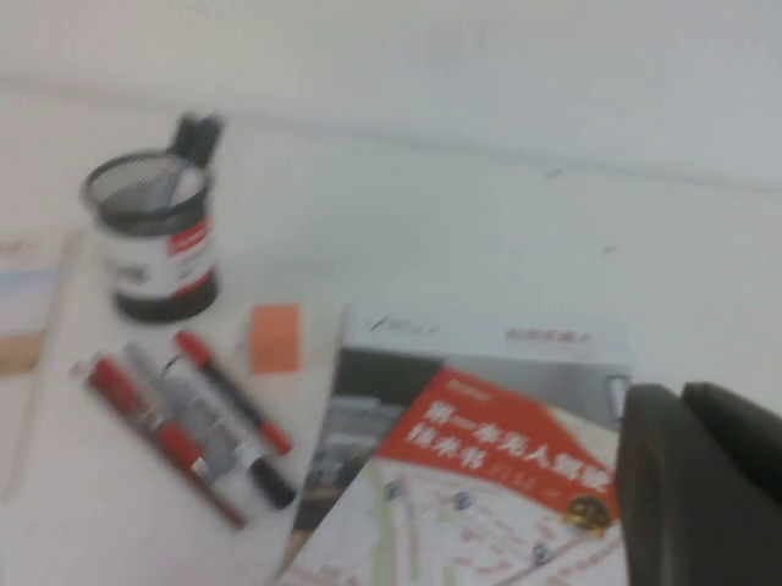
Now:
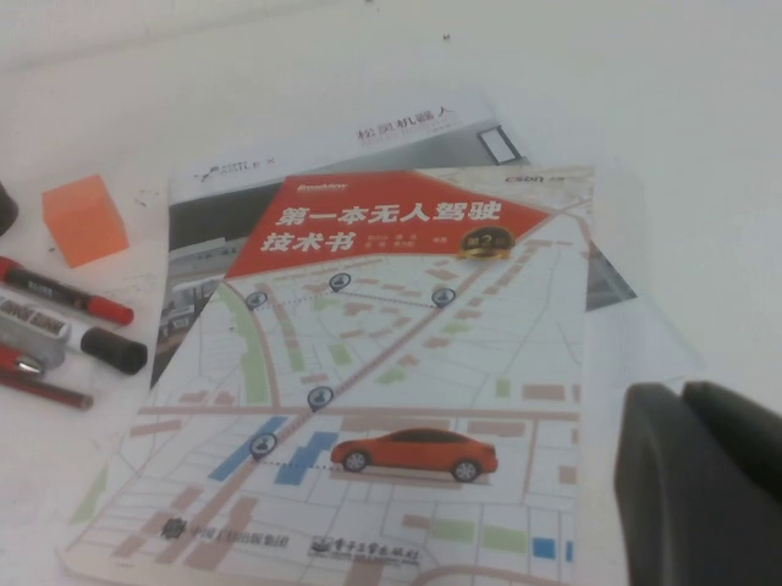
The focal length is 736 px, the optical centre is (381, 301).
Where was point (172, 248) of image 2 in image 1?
[335, 393]
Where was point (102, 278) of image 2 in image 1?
[273, 398]
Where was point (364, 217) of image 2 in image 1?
[497, 440]
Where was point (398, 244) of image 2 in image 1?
[517, 482]
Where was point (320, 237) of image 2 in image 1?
[457, 445]
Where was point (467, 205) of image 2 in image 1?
[582, 466]
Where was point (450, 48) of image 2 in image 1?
[608, 264]
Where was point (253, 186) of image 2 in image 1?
[410, 352]
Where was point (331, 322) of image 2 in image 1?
[448, 540]
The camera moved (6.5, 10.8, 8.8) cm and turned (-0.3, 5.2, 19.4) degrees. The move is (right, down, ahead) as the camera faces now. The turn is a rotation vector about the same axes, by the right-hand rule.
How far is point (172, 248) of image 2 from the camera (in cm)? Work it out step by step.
Match in image 1: (335, 393)
Lens distortion: small
Corrected for the turn = (335, 393) rotated by (0.3, -5.2, -19.4) degrees = (302, 411)
Shift in y = 411 - 248 = 163 px
Pixels from centre = 411 - 301 = 110 px
Depth = (focal length * move down - pixels from centre * move ahead) / shift = (736 * 10.8 - 110 * 8.8) / 163 = (7948.8 - 968) / 163 = 6980.8 / 163 = 42.8 cm
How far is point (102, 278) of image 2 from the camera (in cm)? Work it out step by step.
Match in image 1: (273, 398)
Lens distortion: small
Corrected for the turn = (273, 398) rotated by (0.3, -5.2, -19.4) degrees = (244, 438)
Shift in y = 438 - 278 = 160 px
Pixels from centre = 438 - 301 = 137 px
Depth = (focal length * move down - pixels from centre * move ahead) / shift = (736 * 10.8 - 137 * 8.8) / 160 = (7948.8 - 1205.6) / 160 = 6743.2 / 160 = 42.1 cm
